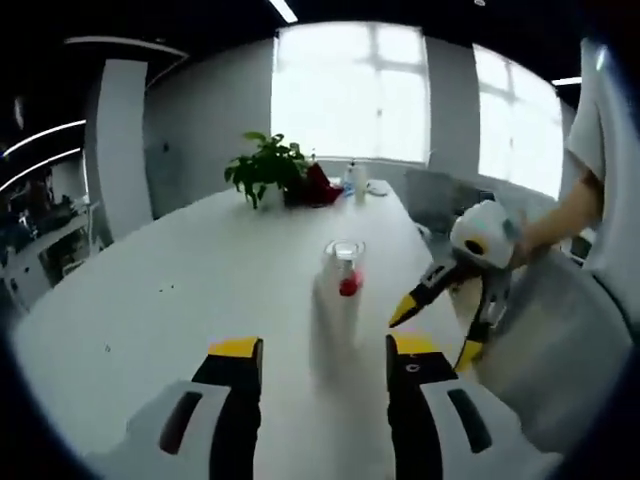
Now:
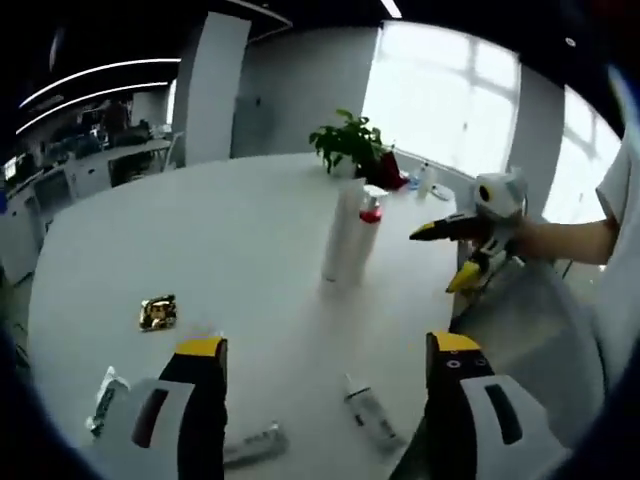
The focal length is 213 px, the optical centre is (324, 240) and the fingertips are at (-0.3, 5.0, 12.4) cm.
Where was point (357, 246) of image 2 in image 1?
[342, 326]
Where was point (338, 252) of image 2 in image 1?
[324, 343]
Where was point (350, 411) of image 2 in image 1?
out of view
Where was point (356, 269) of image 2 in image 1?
[347, 348]
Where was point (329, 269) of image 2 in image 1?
[319, 365]
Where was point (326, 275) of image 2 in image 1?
[317, 371]
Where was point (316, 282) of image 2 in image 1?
[303, 378]
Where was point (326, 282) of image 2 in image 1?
[318, 377]
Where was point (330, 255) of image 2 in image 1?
[316, 349]
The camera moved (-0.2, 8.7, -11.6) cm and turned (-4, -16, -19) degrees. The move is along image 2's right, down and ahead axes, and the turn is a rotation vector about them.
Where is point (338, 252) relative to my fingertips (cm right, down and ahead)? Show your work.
In image 1: (324, 343)
Lens distortion: too large to triangulate
Estimated depth ≈ 30.3 cm
Right of the camera = (x − centre x) × depth ÷ focal length = (338 − 324) × 30.3 ÷ 213 = 2.0 cm
Down from the camera = (y − centre y) × depth ÷ focal length = (252 − 240) × 30.3 ÷ 213 = 1.7 cm
From the fingertips = (right, down, depth) − fingertips = (2.0, 1.7, 30.3) − (-0.3, 5.0, 12.4) = (2.3, -3.3, 17.9) cm
Would closing now pinch that exact spot? no
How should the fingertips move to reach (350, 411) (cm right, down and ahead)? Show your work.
In image 1: out of view, so can't triangulate
Estimated depth ≈ 18.2 cm
Right of the camera ≈ 3.0 cm
Down from the camera ≈ 19.5 cm
From the fingertips = (right, down, depth) − fingertips = (3.0, 19.5, 18.2) − (-0.3, 5.0, 12.4) = (3.3, 14.5, 5.8) cm
Would closing now pinch that exact spot? no
